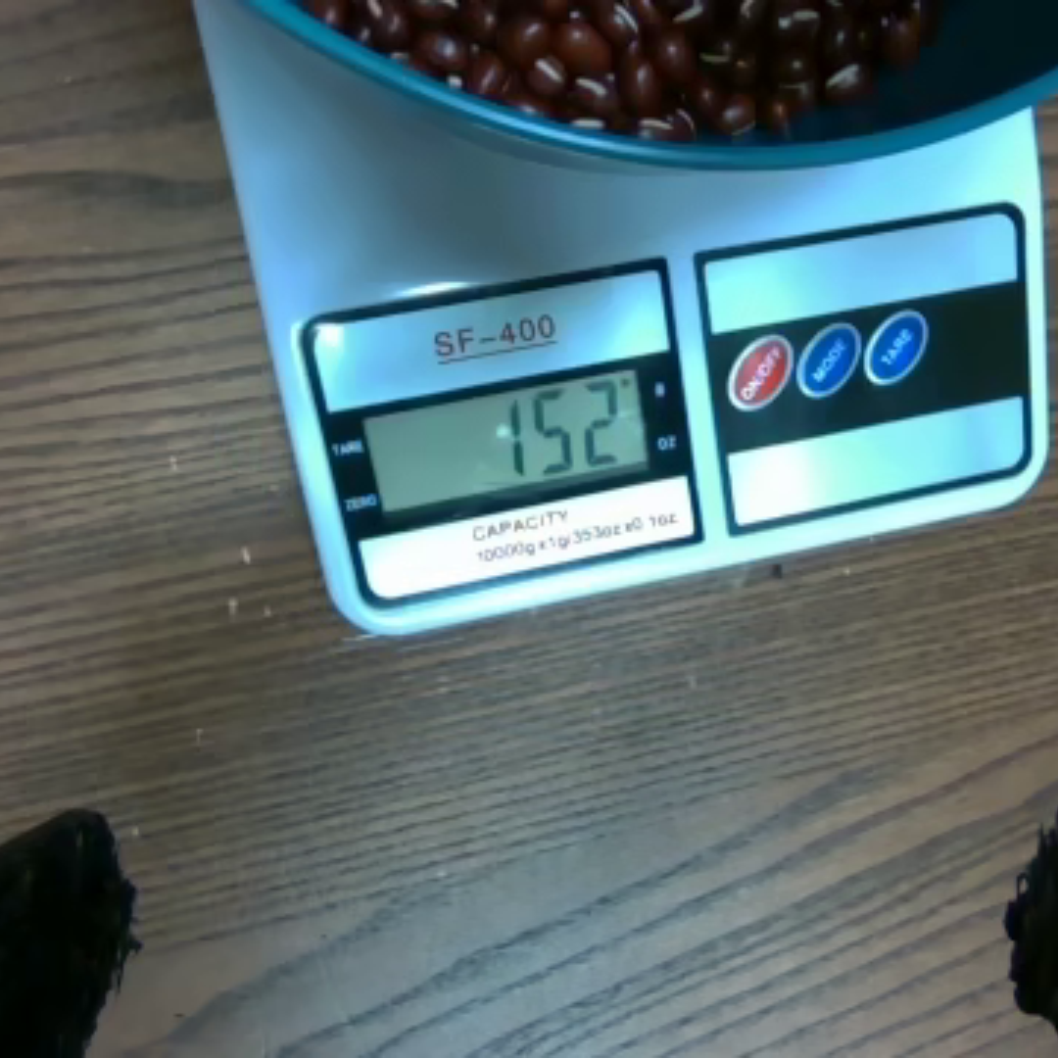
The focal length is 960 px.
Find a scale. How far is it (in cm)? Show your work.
Location: (645, 377)
Opposite edges: (268, 324), (1035, 170)
Size in the image = sqrt((1035 - 268)^2 + (324 - 170)^2) = 782 px
Physical size ≈ 15.2 cm
Depth = focal length * physical size / size in the image = 960 * 15.2 / 782 = 18.7 cm
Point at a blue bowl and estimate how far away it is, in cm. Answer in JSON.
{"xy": [1018, 45], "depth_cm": 12.6}
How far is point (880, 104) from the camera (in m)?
0.135
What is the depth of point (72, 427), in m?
0.186
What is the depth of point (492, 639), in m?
0.205
